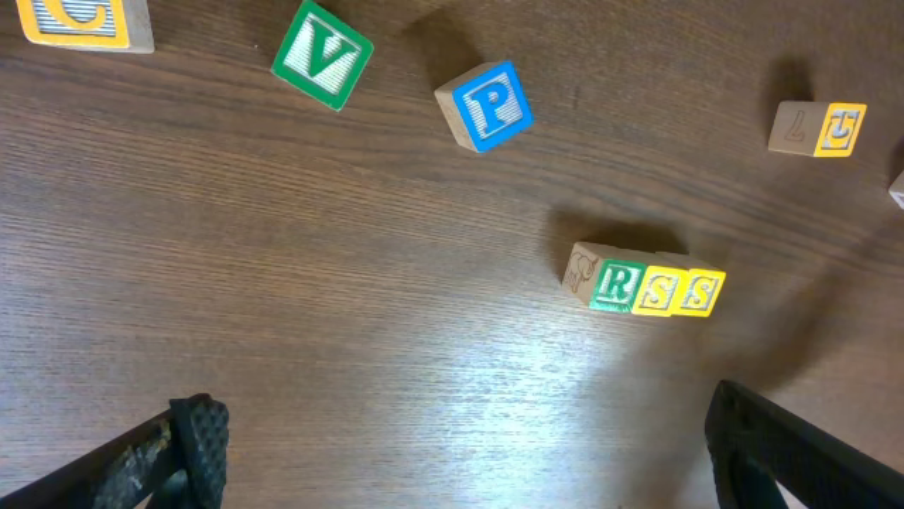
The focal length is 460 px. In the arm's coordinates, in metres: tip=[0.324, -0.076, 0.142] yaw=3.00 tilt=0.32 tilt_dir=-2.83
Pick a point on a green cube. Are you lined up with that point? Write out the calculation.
Green cube: pixel (325, 50)
Going straight down, the gripper lands at: (367, 229)
Offset right in the image ≈ -0.017 m
Offset up in the image ≈ 0.080 m
Image right, in the arm's axes = (cos(yaw), sin(yaw)) = (cos(3.00), sin(3.00)) = (-0.990, 0.141)
Image up, in the arm's axes = (-sin(yaw), cos(yaw)) = (-0.141, -0.990)
Move = offset right × image right + offset up × image up = -0.017 × (-0.990, 0.141) + 0.080 × (-0.141, -0.990) = (0.006, -0.082) m
New position = tip + move = (0.324, -0.076) + (0.006, -0.082) = (0.330, -0.158) m
Length of the move = √(0.006² + (-0.082)²) = 0.082 m
Lined up (within 0.02 m)? 0.082 ≥ 0.02, so no
